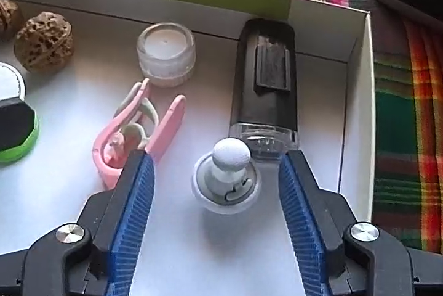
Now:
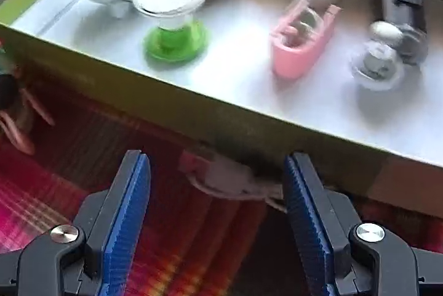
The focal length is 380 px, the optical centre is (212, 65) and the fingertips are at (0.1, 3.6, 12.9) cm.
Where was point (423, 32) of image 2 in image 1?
[290, 128]
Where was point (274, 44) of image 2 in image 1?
[96, 159]
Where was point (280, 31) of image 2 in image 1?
[105, 141]
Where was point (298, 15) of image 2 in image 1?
[133, 112]
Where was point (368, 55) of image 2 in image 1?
[210, 177]
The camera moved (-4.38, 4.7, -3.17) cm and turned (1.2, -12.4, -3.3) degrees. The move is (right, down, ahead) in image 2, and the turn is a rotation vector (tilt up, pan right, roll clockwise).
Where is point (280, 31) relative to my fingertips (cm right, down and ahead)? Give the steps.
Same point in image 1: (105, 141)
Lens distortion: small
With the camera's turn undone = (105, 141) rotated by (-1.2, 12.4, 3.3) degrees = (185, 143)
Disparity in y = 143 - 31 = 112 px
Pixels from centre = 143 - 65 = 78 px
Depth = (focal length * move down - pixels from centre * move ahead) / disparity = (380 * 4.7 - 78 * (-3.17)) / 112 = (1786 - (-247.26)) / 112 = 2033.26 / 112 = 18.2 cm
Right of the camera = (x - centre x) * depth / focal length = (280 - 212) * 18.2 / 380 = 3.3 cm
Down from the camera = (y - centre y) * depth / focal length = (31 - 65) * 18.2 / 380 = -1.6 cm
From the fingertips = (right, down, depth) - fingertips = (3.3, -1.6, 18.2) - (0.1, 3.6, 12.9) = (3.2, -5.2, 5.3) cm
Between the fingers? no
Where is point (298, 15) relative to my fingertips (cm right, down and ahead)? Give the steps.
Same point in image 1: (133, 112)
Lens distortion: small
With the camera's turn undone = (133, 112) rotated by (-1.2, 12.4, 3.3) degrees = (213, 117)
Disparity in y = 117 - 15 = 102 px
Pixels from centre = 117 - 65 = 52 px
Depth = (focal length * move down - pixels from centre * move ahead) / disparity = (380 * 4.7 - 52 * (-3.17)) / 102 = (1786 - (-164.84)) / 102 = 1950.84 / 102 = 19.1 cm
Right of the camera ≈ 4.5 cm
Down from the camera ≈ -2.6 cm
From the fingertips = (right, down, depth) - fingertips = (4.5, -2.6, 19.1) - (0.1, 3.6, 12.9) = (4.4, -6.2, 6.2) cm
Between the fingers? no
